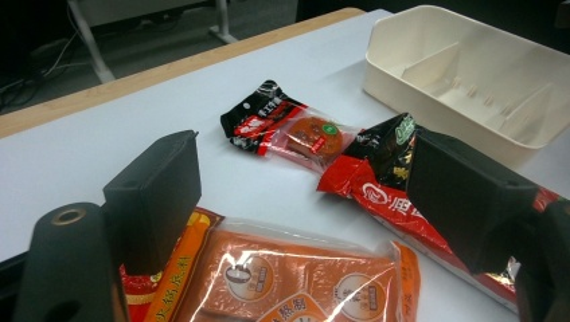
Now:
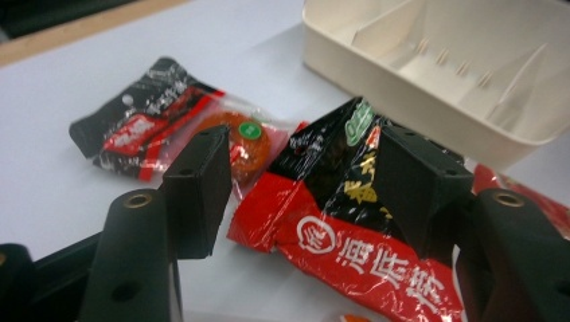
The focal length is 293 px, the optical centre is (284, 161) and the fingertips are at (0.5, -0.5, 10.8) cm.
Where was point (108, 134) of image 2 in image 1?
[236, 125]
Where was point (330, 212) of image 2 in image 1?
[383, 183]
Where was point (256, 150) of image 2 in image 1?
[333, 142]
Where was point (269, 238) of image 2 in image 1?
[347, 188]
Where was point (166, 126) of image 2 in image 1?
[273, 123]
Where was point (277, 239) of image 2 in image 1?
[352, 189]
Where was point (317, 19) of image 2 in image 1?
[376, 59]
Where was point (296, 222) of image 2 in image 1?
[362, 184]
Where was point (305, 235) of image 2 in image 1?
[368, 193]
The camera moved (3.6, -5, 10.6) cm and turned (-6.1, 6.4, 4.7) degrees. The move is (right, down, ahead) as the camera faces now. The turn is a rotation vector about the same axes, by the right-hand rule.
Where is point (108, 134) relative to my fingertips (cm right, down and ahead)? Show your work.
Same point in image 1: (236, 125)
Lens distortion: small
Without the rotation = (236, 125) rotated by (6.1, -6.4, -4.7) degrees = (196, 97)
Shift in x = 196 - 108 = 88 px
Pixels from centre = 196 - 284 = -88 px
Depth = (focal length · move right - pixels from centre · move ahead) / shift = (293 · 3.6 - (-88) · 10.6) / 88 = (1054.8 - (-932.8)) / 88 = 1987.6 / 88 = 22.6 cm
Right of the camera ≈ -13.8 cm
Down from the camera ≈ -2.1 cm
Offset = (right, down, depth) - fingertips = (-13.8, -2.1, 22.6) - (0.5, -0.5, 10.8) = (-14.3, -1.6, 11.8) cm
Would the fingertips close on that exact spot? no
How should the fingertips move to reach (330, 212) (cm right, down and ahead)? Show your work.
Same point in image 1: (383, 183)
Lens distortion: small
Without the rotation = (383, 183) rotated by (6.1, -6.4, -4.7) degrees = (348, 145)
Shift in y = 145 - 212 = -67 px
Pixels from centre = 145 - 161 = -16 px
Depth = (focal length · move down - pixels from centre · move ahead) / shift = (293 · (-5) - (-16) · 10.6) / (-67) = (-1465 - (-169.6)) / (-67) = -1295.4 / (-67) = 19.3 cm
Right of the camera = (x - centre x) · depth / focal length = (330 - 284) · 19.3 / 293 = 3.0 cm
Down from the camera = (y - centre y) · depth / focal length = (212 - 161) · 19.3 / 293 = 3.4 cm
Offset = (right, down, depth) - fingertips = (3.0, 3.4, 19.3) - (0.5, -0.5, 10.8) = (2.5, 3.9, 8.5) cm
Would the fingertips close on that exact spot? no
